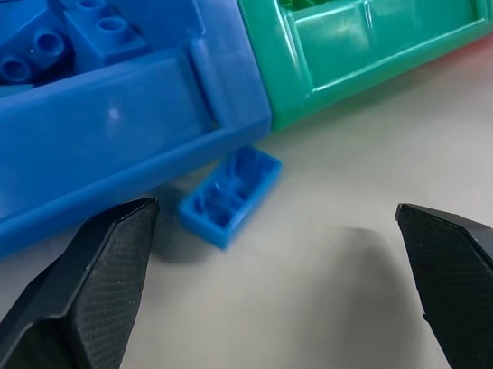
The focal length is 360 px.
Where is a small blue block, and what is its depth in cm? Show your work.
Pixel: (227, 198)
Edge pixels: (196, 234), (260, 152)
Span in pixels = √((260 - 196)² + (234 - 152)²) = 104 px
True span ≈ 3.0 cm
Depth = focal length · true span / span in pixels = 360 · 3.0 / 104 = 10.4 cm
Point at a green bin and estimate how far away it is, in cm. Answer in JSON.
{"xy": [332, 34], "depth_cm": 9.0}
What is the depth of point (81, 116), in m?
0.067
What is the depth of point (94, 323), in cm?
6.2
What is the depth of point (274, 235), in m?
0.108
